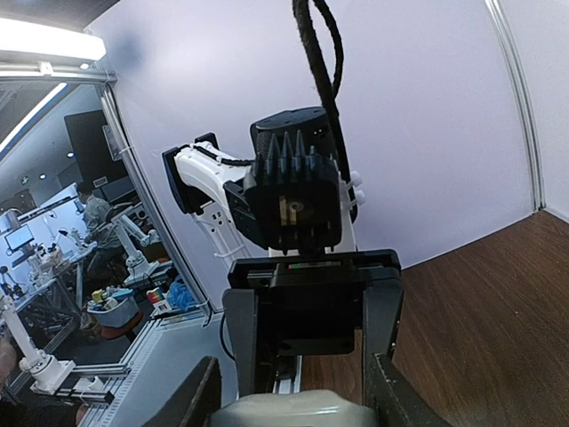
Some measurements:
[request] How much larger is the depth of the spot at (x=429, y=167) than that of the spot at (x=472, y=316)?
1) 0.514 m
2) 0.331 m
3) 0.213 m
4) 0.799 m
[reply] 3
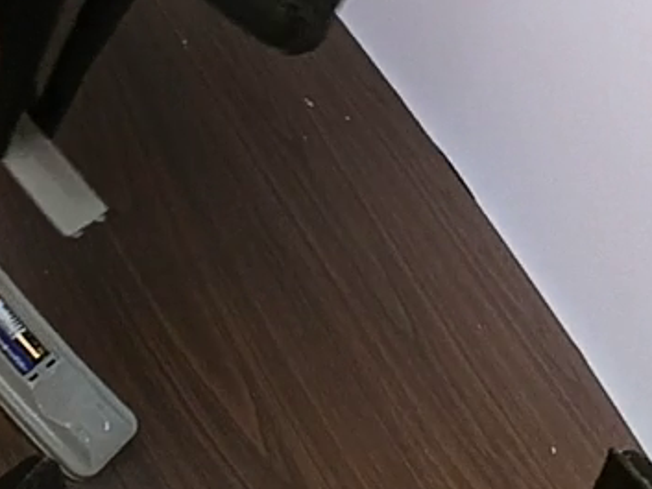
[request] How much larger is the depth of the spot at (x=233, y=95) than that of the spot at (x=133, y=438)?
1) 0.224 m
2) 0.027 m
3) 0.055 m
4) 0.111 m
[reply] 1
